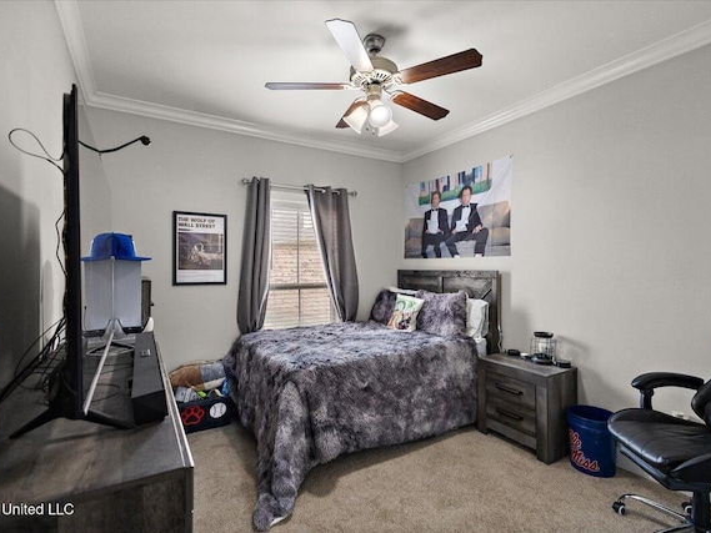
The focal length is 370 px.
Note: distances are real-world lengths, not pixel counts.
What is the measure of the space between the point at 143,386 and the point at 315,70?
2.41 m

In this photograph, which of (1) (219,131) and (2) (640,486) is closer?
(2) (640,486)

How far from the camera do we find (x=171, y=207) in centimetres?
340

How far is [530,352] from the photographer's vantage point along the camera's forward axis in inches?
121

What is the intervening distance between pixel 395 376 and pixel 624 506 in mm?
1484

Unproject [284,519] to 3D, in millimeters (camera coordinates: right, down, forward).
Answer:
(-378, 1357, 2013)

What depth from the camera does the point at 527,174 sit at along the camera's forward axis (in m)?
3.18

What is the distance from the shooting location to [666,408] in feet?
7.51

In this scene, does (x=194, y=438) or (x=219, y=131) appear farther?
(x=219, y=131)

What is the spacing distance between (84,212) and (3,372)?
4.09 feet

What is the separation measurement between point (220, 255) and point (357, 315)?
1.69 meters

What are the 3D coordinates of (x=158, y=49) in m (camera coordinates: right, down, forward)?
(-1.26, -1.39, 2.42)

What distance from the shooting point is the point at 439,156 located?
4.11 m

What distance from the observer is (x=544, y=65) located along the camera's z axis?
2578 mm

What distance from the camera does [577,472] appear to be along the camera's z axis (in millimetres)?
2445

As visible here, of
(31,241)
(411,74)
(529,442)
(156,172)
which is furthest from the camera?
(156,172)

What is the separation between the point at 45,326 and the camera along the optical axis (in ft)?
5.26

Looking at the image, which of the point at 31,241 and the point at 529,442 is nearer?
the point at 31,241

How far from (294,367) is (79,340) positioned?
1.77 metres

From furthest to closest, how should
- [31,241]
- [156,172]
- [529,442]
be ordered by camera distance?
[156,172] → [529,442] → [31,241]

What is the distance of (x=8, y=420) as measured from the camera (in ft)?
2.91

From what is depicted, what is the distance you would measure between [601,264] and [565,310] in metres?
0.45

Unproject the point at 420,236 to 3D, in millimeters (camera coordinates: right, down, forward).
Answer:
(759, -346, 4328)
